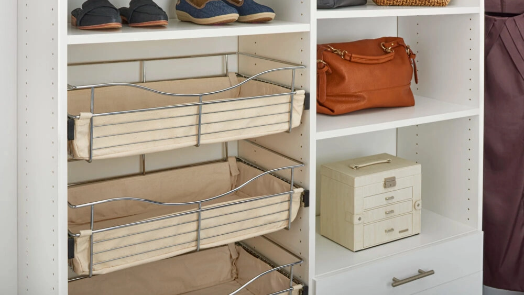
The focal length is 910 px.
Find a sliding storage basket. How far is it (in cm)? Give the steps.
Location: (178, 112)
Opposite edges: (69, 124), (302, 99)
Size in the image = √((302 - 69)² + (124 - 99)²) = 234 px
True size ≈ 56.0 cm
Distance from the camera = focal length · true size / size in the image = 910 · 56.0 / 234 = 217.8 cm
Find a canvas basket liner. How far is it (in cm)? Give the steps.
Location: (174, 226)
Opposite edges: (72, 230), (302, 190)
Size in the image = √((302 - 72)² + (230 - 190)²) = 233 px
True size ≈ 59.3 cm
Distance from the camera = focal length · true size / size in the image = 910 · 59.3 / 233 = 231.6 cm
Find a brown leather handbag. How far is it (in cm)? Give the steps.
Location: (363, 75)
Opposite edges: (316, 83), (416, 67)
Size in the image = √((416 - 316)² + (83 - 67)²) = 101 px
True size ≈ 28.1 cm
Distance from the camera = focal length · true size / size in the image = 910 · 28.1 / 101 = 253.2 cm
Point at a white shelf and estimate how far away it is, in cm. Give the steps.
Location: (181, 31)
Opposite edges: (67, 35), (308, 25)
Size in the image = √((308 - 67)² + (35 - 25)²) = 241 px
True size ≈ 55.3 cm
Distance from the camera = focal length · true size / size in the image = 910 · 55.3 / 241 = 208.8 cm
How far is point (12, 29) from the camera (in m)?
2.226
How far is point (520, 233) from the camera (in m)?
2.753
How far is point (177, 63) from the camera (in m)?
2.483
